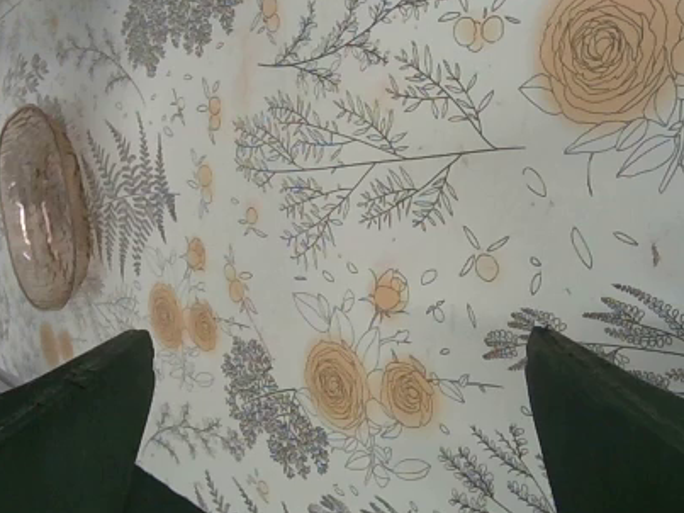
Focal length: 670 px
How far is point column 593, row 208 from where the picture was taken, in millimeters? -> 192 millimeters
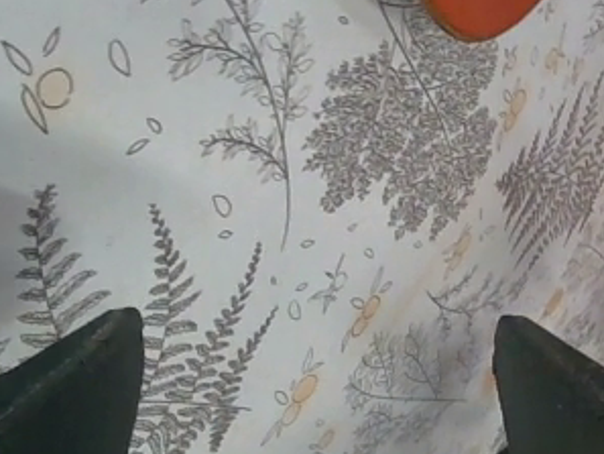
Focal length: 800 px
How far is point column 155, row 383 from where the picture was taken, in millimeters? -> 201 millimeters
